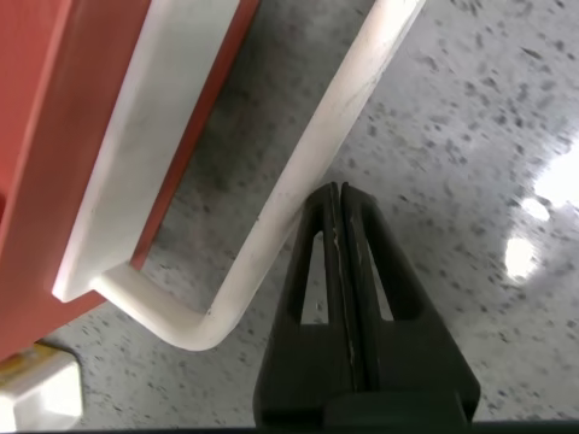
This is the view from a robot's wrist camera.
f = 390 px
### From the camera's point of view, how much farther is pixel (481, 344) than the red drawer near (36, 157) (centimetres)?
5.0 cm.

### Check the photo: how much farther is pixel (113, 246) than the white handle near (288, 217) (centimetres)?
2.1 cm.

